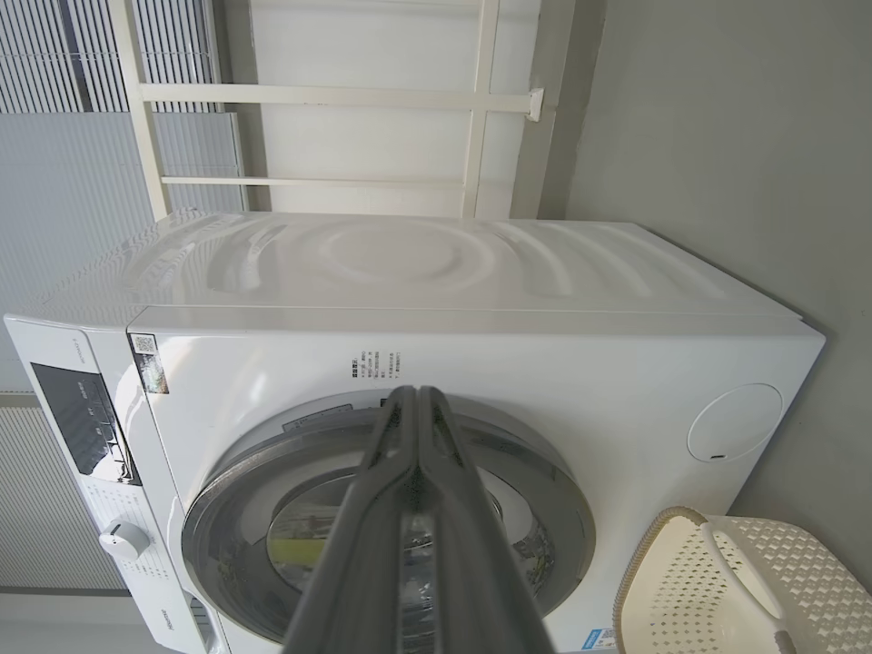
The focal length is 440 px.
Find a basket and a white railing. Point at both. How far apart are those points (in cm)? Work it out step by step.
Basket: at (700, 578), depth ~ 51.5 cm
White railing: at (474, 101), depth ~ 94.4 cm
Gap across the image ~ 80.7 cm
Depth gap = 94.4 - 51.5 = 42.9 cm
Distance = sqrt(gap across the image**2 + depth gap**2) = sqrt(80.7**2 + 42.9**2) = 91.4 cm
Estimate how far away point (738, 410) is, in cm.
42.6
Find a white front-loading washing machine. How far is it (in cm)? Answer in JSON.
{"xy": [220, 351], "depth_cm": 38.3}
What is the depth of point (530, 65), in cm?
101.2
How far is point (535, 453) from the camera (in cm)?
38.4
